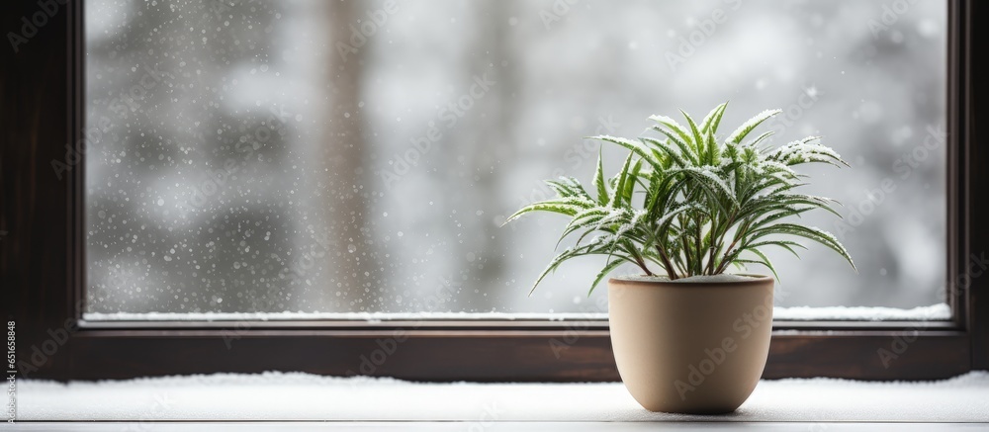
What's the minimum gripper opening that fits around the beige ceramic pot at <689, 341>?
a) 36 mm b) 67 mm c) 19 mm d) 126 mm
d
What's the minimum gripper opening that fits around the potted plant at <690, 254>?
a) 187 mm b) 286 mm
b
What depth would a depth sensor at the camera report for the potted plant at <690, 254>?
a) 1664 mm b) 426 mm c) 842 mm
c
